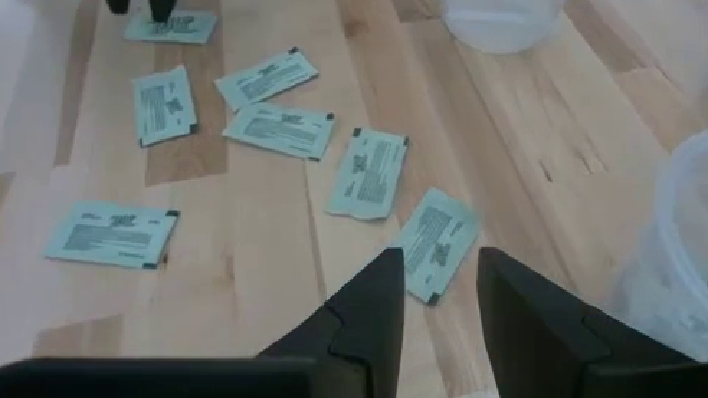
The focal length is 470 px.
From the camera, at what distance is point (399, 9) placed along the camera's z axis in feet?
1.182

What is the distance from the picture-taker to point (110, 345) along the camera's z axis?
22.7 centimetres

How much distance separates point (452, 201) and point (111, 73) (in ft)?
0.811

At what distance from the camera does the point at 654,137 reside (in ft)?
0.914

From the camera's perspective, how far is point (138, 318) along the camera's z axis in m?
0.234

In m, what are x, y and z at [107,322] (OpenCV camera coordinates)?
(-0.116, 0.058, 0.233)

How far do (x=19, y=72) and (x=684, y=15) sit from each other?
49.6 cm

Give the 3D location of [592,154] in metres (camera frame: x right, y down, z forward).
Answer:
(0.146, -0.027, 0.274)

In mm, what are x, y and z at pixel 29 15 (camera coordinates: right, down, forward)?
(-245, -140, 373)

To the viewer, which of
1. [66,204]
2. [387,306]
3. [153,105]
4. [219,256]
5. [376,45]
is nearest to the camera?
[387,306]

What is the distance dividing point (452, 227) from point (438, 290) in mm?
38

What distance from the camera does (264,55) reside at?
0.336m

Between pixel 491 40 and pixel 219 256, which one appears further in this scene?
pixel 491 40

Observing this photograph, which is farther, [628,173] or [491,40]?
[491,40]

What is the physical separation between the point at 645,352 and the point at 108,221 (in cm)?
26.7

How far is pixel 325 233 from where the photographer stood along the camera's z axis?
25.3 cm

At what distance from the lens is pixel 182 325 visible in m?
0.230

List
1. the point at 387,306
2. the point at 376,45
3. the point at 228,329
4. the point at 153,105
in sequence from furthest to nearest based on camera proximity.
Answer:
the point at 376,45
the point at 153,105
the point at 228,329
the point at 387,306

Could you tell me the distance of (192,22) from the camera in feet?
1.178

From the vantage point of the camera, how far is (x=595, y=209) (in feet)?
0.828

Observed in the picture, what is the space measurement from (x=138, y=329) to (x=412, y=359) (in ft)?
0.423

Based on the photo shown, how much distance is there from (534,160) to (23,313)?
0.279 meters

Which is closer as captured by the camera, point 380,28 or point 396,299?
point 396,299
